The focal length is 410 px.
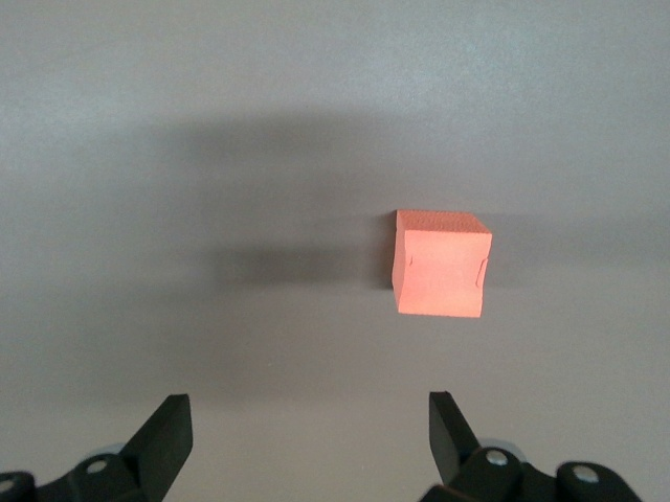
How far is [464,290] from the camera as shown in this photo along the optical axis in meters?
0.29

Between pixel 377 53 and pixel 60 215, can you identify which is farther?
pixel 60 215

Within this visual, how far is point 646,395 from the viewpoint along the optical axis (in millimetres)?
375

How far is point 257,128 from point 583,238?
0.918ft

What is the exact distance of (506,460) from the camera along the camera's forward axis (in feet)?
0.33

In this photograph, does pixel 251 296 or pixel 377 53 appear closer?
pixel 377 53

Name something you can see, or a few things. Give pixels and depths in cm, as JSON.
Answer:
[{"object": "orange block", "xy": [441, 261], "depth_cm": 28.6}]

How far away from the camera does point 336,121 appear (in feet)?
1.03

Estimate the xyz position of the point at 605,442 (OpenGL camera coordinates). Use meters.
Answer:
(0.264, -0.188, -0.395)

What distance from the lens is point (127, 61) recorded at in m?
0.31

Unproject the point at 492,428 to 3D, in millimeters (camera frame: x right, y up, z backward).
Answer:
(153, -174, -398)

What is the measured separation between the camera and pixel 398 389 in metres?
0.39

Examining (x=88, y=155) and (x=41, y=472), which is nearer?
(x=88, y=155)

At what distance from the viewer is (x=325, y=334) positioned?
0.38 metres

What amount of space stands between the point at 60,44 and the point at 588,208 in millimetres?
432

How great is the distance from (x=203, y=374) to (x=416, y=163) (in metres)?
0.28

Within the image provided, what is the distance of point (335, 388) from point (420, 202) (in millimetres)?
197

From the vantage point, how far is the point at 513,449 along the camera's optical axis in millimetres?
405
